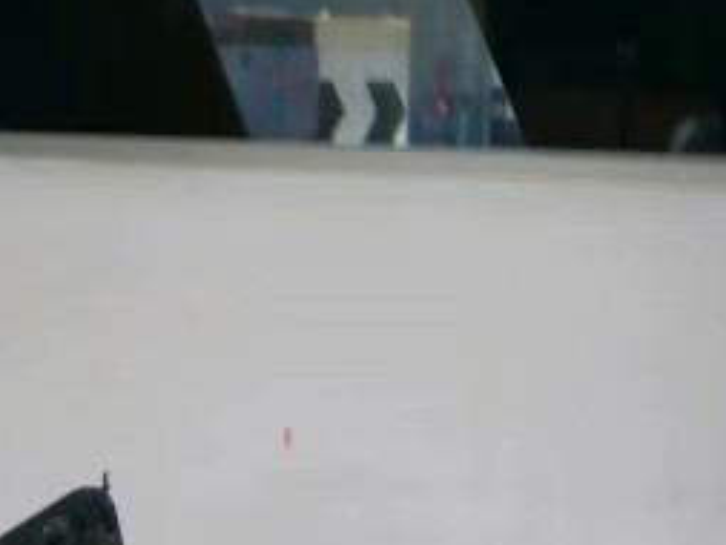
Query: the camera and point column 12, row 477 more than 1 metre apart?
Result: No
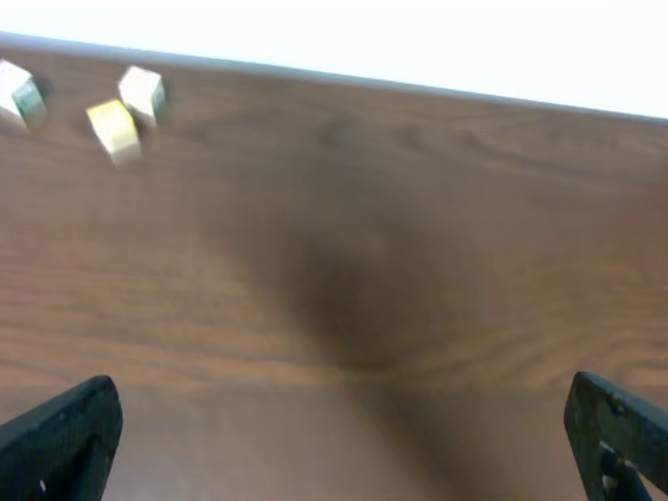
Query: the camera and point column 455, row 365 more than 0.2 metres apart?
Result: Yes
